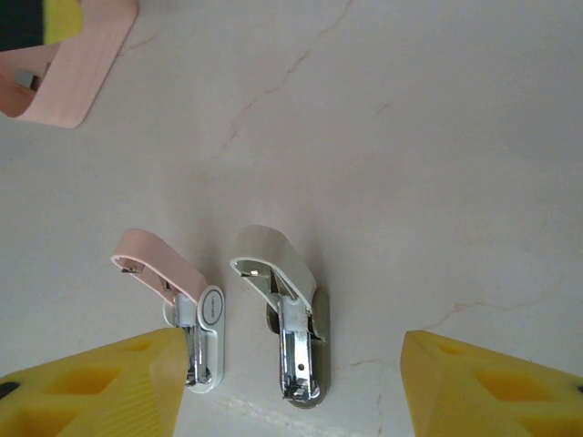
Of the two, the spot at x=69, y=271 and the pink-topped stapler at x=187, y=309, which one is farther back?
Answer:
The spot at x=69, y=271 is farther.
Of the two, the spot at x=428, y=14 and the spot at x=186, y=195, which one is farther back?
Answer:
The spot at x=186, y=195 is farther.
Of the two, the spot at x=91, y=31 and the grey stapler at x=293, y=350, which one is farther back?
Answer:
The spot at x=91, y=31 is farther.
Of the two, the spot at x=287, y=317 and the spot at x=82, y=253, which one is farther back?
Answer:
The spot at x=82, y=253 is farther.
How much distance separates the camera from the spot at x=72, y=286? (in inches)
Answer:
Close to 10.7 in.
What is the true 3D distance from the pink-topped stapler at x=187, y=309 to the spot at x=428, y=14? (in inches)
Answer:
Roughly 8.3 in.
I'm wondering how far the spot at x=72, y=286 is from the spot at x=287, y=317. (in inches)
Answer:
That's roughly 7.4 in.
Report the point-to-point distance between the grey stapler at x=293, y=350 and the spot at x=82, y=253. (in inches)
Answer:
Somewhere around 7.3 in.
